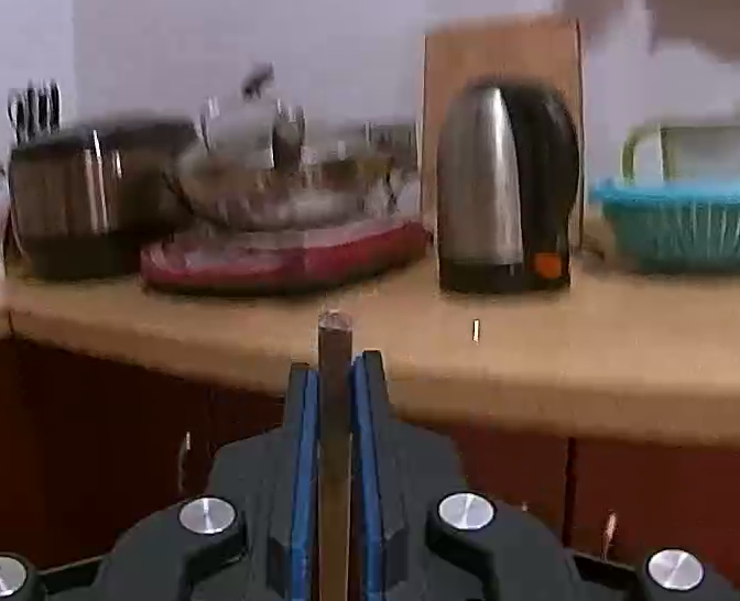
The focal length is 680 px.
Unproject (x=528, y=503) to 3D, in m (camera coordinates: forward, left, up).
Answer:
(0.510, -0.125, -0.163)

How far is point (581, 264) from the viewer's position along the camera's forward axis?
32.92 inches

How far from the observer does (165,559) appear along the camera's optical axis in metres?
0.071

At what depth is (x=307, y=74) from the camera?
3.815 feet

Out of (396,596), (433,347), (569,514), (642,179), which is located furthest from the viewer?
(642,179)

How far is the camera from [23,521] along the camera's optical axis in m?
0.844

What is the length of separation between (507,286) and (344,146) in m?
0.265

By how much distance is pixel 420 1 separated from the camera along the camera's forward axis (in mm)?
1034

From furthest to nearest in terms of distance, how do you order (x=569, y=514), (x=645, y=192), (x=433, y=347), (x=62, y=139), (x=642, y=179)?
(x=62, y=139) > (x=642, y=179) > (x=645, y=192) > (x=433, y=347) > (x=569, y=514)

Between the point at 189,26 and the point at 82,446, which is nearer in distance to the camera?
the point at 82,446

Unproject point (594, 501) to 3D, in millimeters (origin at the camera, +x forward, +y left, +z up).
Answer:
(481, -170, -156)

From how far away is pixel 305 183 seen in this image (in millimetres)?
795

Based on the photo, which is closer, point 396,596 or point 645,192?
point 396,596

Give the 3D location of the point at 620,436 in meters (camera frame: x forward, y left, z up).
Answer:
(0.445, -0.175, -0.098)

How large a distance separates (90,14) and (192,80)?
0.401 m

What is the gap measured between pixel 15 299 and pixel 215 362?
16.17 inches

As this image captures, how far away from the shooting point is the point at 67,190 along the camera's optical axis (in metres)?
0.889

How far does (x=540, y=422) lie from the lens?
1.552 feet

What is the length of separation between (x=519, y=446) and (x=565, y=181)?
0.872 ft

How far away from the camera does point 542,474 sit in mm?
498

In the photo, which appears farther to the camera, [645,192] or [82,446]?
[82,446]

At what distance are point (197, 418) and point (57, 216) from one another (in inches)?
16.79

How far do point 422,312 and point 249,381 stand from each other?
18.6cm
